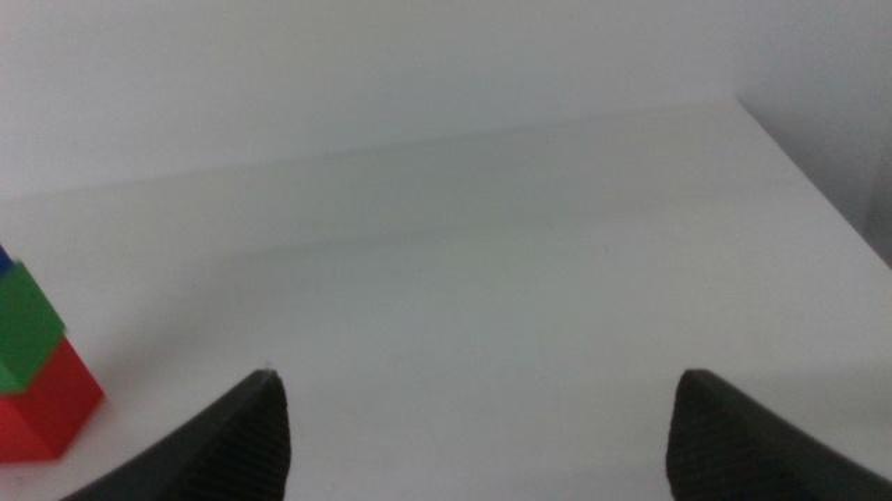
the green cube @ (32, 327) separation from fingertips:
30.9 centimeters
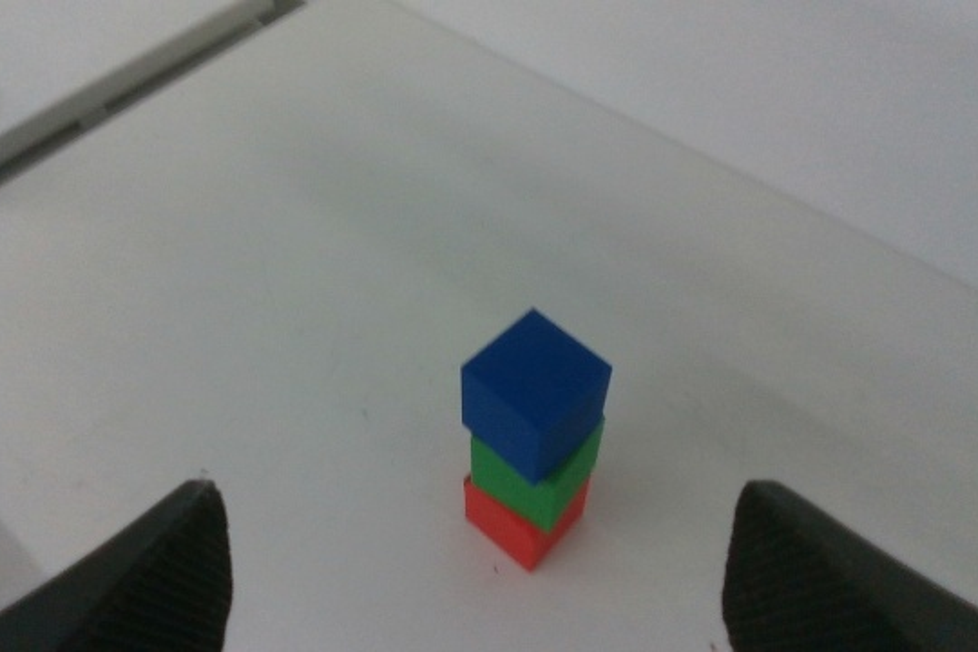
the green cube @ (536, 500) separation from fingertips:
29.7 centimeters
